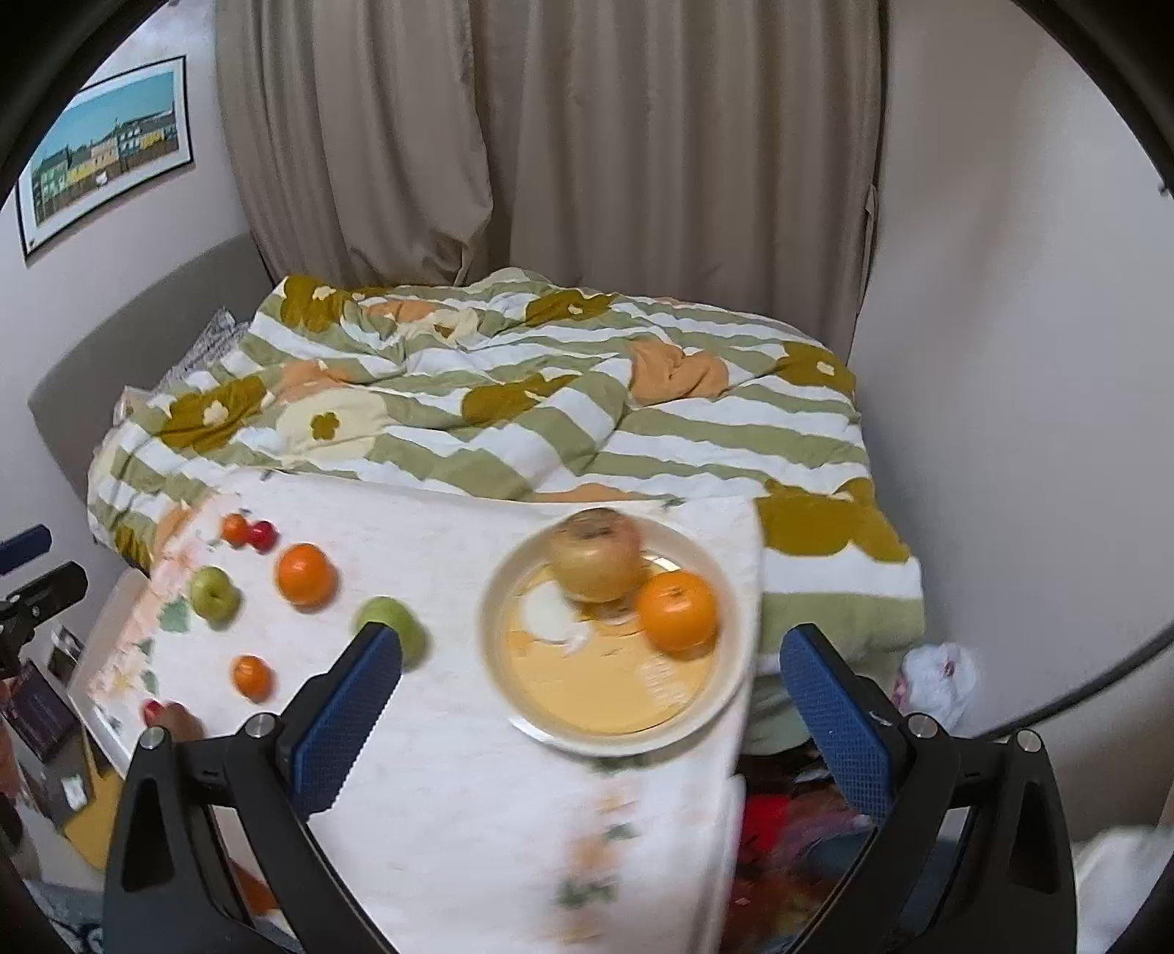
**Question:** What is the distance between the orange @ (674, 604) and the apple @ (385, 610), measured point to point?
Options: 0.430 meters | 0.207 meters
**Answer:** 0.207 meters

